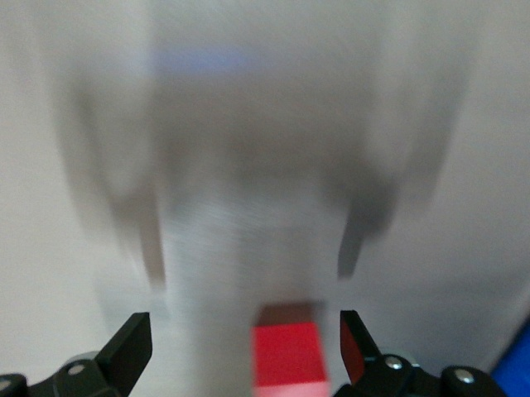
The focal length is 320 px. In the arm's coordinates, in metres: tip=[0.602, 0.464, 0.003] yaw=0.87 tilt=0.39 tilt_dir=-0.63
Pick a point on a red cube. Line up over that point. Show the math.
Red cube: at (286, 356)
Spot straight below the gripper: (246, 305)
Offset right in the picture ~ 0.019 m
Offset up in the picture ~ -0.017 m
Picture right, in the arm's axes = (cos(yaw), sin(yaw)) = (cos(0.87), sin(0.87)) = (0.645, 0.764)
Picture up, in the arm's axes = (-sin(yaw), cos(yaw)) = (-0.764, 0.645)
Move = offset right * picture right + offset up * picture up = 0.019 * (0.645, 0.764) + (-0.017) * (-0.764, 0.645) = (0.025, 0.004) m
Target = tip + move = (0.602, 0.464) + (0.025, 0.004) = (0.627, 0.468) m
Length of the move = sqrt(0.025**2 + 0.004**2) = 0.025 m
Lined up already (within 0.02 m)? 0.025 >= 0.02, so no
